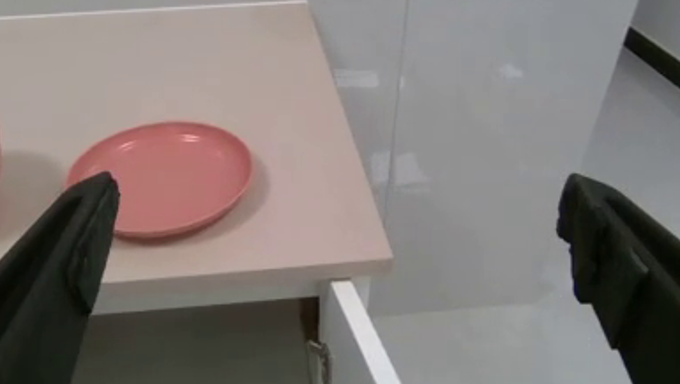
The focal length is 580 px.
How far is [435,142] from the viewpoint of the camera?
1.166m

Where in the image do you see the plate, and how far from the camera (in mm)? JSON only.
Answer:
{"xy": [161, 177], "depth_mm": 543}

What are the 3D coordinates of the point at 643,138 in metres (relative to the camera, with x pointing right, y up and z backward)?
(0.951, 0.166, -1.871)

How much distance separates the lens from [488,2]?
0.996 meters

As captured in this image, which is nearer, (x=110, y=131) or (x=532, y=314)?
(x=110, y=131)

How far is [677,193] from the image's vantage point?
1.703 m

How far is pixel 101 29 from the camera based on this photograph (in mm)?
814

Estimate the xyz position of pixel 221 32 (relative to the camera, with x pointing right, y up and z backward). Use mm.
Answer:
(-169, 224, -805)

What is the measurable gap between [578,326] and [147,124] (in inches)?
43.64

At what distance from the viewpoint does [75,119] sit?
61.9cm

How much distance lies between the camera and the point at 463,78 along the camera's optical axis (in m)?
1.083

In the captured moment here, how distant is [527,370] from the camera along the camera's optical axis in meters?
1.249

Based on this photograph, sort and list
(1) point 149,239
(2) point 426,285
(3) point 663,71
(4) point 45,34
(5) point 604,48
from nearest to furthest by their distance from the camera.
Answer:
(1) point 149,239
(4) point 45,34
(5) point 604,48
(2) point 426,285
(3) point 663,71

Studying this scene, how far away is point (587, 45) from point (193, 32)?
710 millimetres

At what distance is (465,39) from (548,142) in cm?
32.0

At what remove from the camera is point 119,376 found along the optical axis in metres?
0.767

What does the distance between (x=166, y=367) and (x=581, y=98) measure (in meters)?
0.909

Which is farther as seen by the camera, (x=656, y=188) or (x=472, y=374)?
(x=656, y=188)
